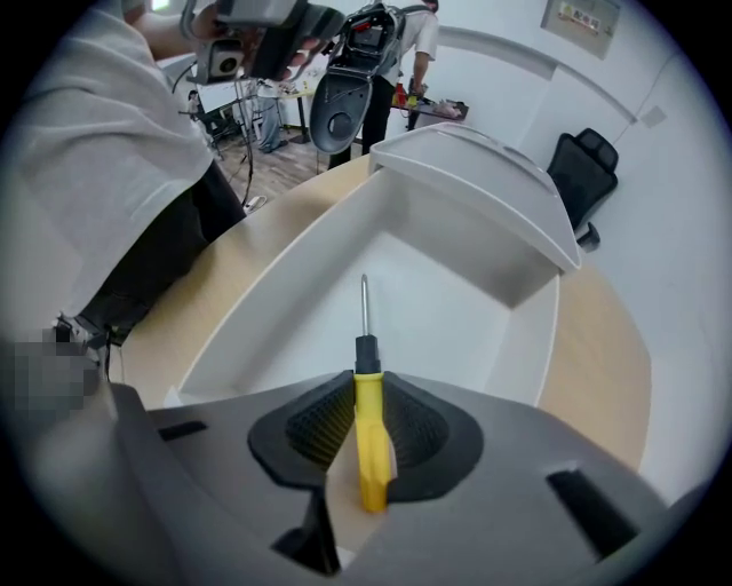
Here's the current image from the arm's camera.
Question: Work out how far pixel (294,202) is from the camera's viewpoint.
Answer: 211 mm.

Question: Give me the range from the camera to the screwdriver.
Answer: 95 mm.

